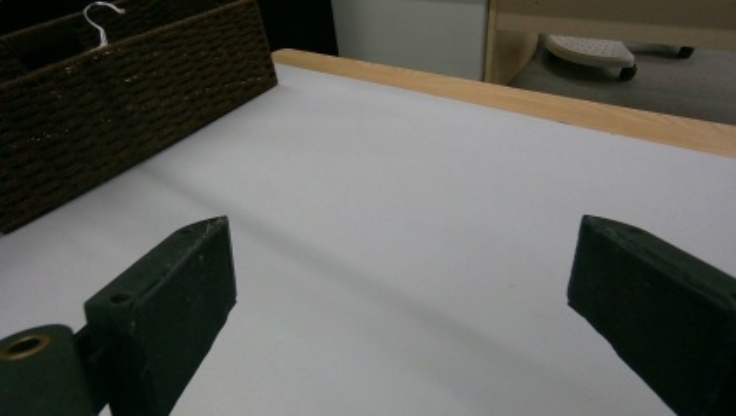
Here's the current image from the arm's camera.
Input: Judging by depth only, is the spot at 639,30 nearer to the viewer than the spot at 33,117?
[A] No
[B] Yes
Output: A
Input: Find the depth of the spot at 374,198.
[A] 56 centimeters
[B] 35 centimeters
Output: B
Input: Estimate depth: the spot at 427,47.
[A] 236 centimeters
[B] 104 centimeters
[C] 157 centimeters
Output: C
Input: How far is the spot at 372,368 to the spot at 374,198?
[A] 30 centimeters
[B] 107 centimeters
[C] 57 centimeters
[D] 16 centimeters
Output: D
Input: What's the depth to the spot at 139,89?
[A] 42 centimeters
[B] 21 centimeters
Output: A
